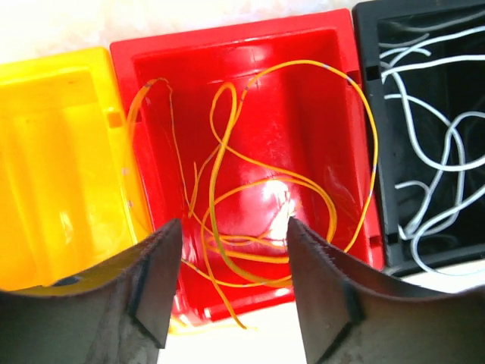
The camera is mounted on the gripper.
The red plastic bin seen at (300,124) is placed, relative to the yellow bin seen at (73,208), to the right in this shot.
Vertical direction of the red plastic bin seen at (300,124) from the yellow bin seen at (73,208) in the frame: up
